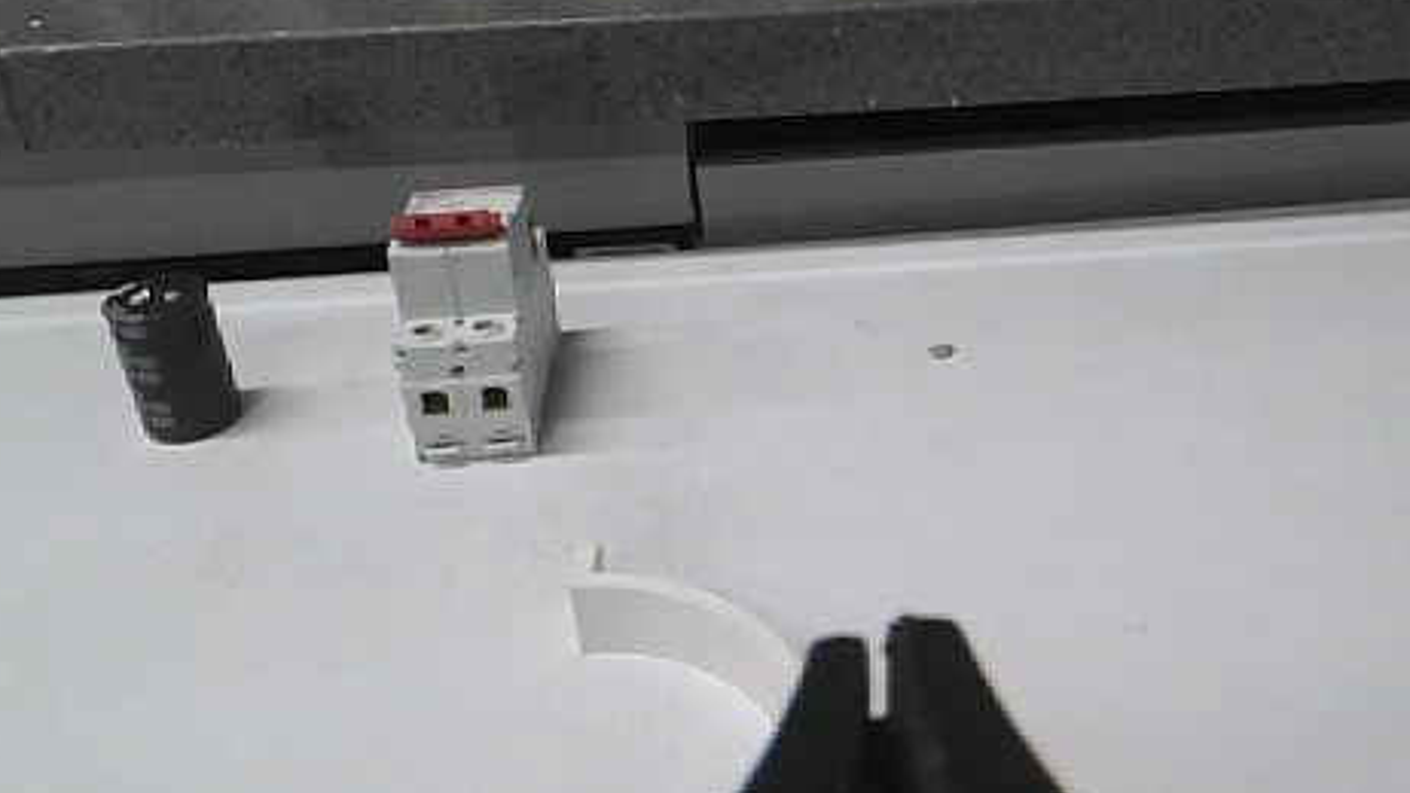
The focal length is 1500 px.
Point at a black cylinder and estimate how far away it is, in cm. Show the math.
Location: (163, 324)
Opposite edges: (149, 279), (197, 437)
Apparent span = √((197 - 149)² + (437 - 279)²) = 165 px
True span ≈ 5.1 cm
Depth = focal length · true span / apparent span = 1500 · 5.1 / 165 = 46.4 cm
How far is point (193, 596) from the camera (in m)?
0.412
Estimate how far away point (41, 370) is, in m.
0.520
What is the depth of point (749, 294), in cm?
55.1
